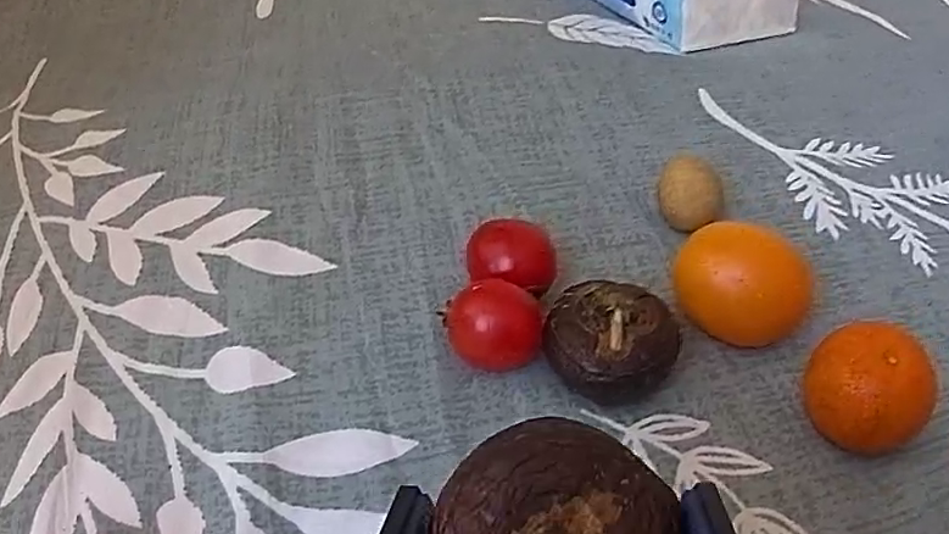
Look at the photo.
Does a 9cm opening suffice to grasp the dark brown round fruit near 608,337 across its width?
Yes.

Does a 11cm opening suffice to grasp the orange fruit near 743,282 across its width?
Yes.

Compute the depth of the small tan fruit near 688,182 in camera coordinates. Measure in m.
0.262m.

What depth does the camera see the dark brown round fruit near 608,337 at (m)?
0.205m.

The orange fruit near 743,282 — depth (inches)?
8.6in.

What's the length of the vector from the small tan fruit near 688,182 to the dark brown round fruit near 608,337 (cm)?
8.5cm.

